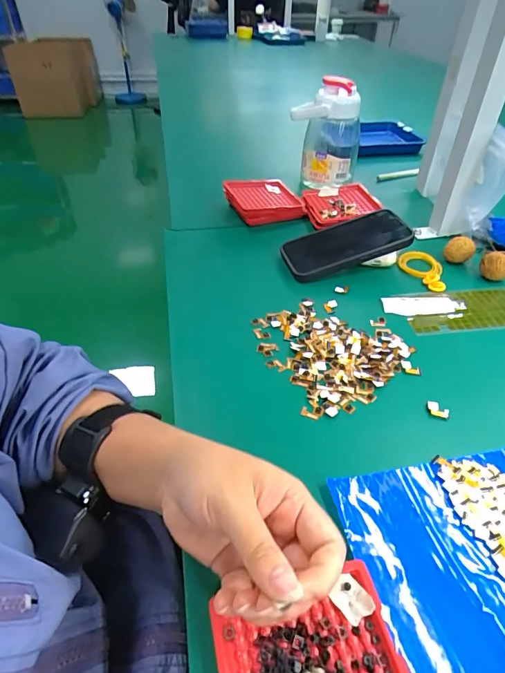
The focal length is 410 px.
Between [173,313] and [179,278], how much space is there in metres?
0.07

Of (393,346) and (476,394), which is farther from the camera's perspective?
(393,346)

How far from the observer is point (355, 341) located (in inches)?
16.38

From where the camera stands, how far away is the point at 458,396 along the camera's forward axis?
377 mm

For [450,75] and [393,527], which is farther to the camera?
[450,75]

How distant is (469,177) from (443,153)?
0.14 m

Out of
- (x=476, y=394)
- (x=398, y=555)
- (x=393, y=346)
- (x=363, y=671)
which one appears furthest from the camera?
(x=393, y=346)

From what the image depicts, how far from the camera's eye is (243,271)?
51.8 centimetres

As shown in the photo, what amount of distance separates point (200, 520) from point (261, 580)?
0.05 metres

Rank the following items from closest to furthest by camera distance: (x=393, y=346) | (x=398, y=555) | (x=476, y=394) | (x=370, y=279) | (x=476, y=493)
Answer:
(x=398, y=555), (x=476, y=493), (x=476, y=394), (x=393, y=346), (x=370, y=279)

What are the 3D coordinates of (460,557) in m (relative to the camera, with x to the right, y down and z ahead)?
(0.140, 0.149, 0.275)

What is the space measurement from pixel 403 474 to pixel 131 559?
0.22 m

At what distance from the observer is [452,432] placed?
34.8cm

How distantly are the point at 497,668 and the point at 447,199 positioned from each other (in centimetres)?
50.1

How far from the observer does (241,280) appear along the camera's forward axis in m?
0.50

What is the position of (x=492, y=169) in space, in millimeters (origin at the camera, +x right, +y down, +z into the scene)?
(316, -221, 540)

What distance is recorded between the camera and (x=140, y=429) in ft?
0.91

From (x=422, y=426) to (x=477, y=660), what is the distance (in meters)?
0.16

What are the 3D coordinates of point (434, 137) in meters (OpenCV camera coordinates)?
(0.284, -0.311, 0.639)

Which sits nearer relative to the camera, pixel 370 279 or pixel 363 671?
pixel 363 671

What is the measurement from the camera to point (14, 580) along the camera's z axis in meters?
0.21

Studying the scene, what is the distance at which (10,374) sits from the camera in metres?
0.31

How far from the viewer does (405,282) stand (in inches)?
20.28
